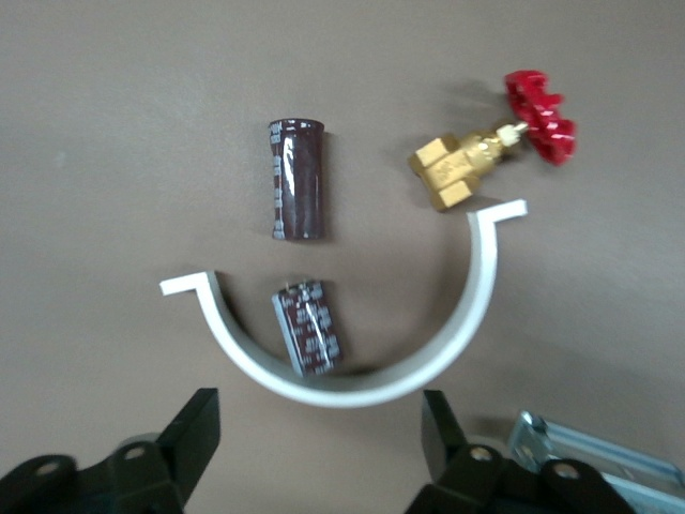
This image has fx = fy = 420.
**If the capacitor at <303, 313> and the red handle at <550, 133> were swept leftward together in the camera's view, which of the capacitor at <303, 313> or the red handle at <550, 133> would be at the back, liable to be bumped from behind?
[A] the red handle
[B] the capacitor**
A

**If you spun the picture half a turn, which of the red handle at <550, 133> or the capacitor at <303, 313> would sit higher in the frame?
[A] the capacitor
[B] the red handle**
A

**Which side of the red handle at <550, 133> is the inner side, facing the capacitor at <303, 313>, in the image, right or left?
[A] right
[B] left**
B

